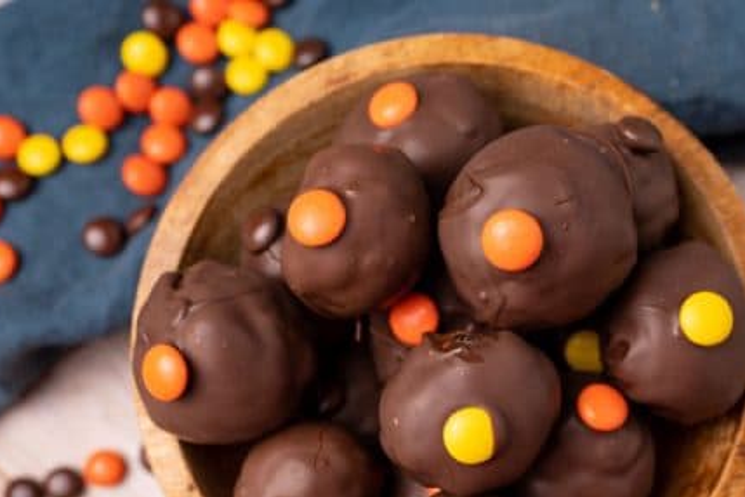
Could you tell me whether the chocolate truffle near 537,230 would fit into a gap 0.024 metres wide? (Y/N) N
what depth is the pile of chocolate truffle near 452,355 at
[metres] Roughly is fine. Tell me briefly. It's 0.33 metres away.
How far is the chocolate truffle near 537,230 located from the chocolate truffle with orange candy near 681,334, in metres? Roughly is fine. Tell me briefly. Around 0.04 metres.
